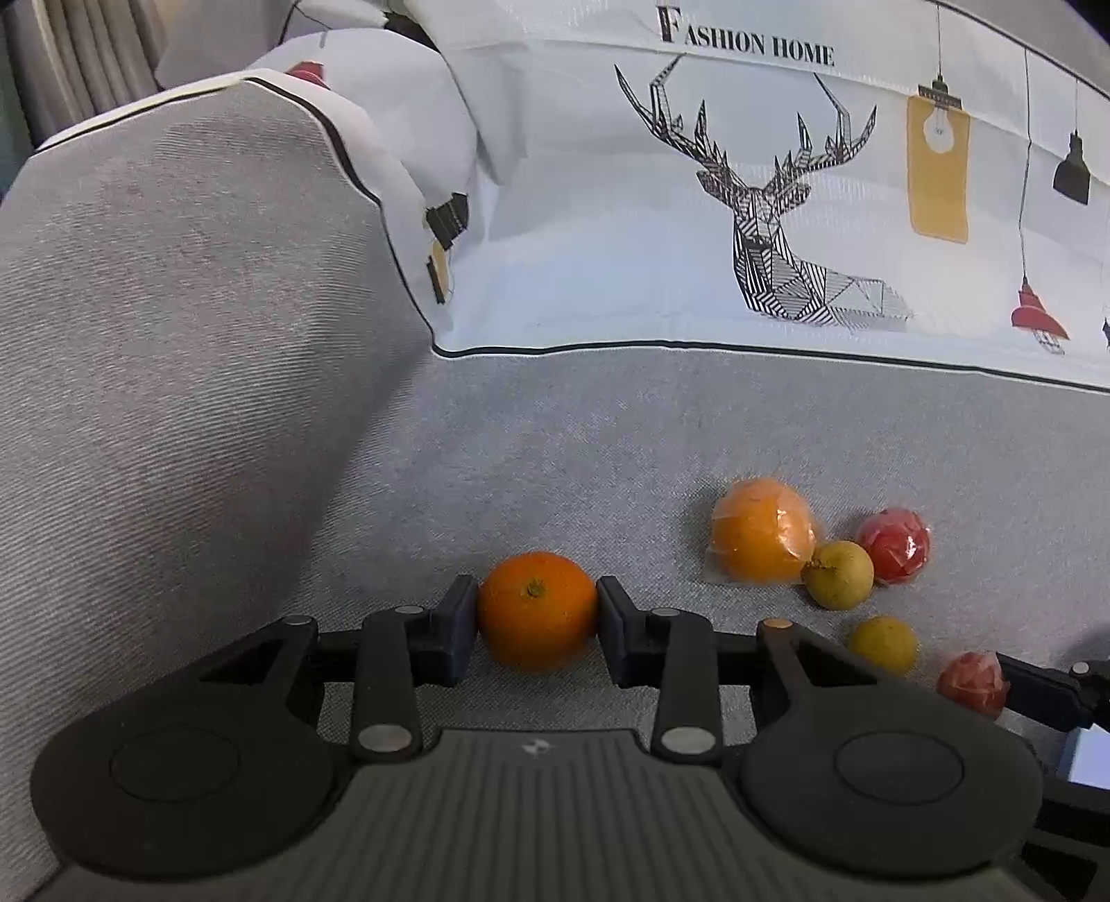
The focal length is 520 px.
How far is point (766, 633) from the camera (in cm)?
8.9
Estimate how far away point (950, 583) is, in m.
0.17
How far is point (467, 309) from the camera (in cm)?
29.0
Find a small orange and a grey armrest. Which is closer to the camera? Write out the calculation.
Small orange: pixel (536, 611), depth ≈ 13.5 cm
Grey armrest: pixel (174, 347), depth ≈ 10.9 cm
Compare the depths: 10.9 < 13.5
Closer to the camera: grey armrest
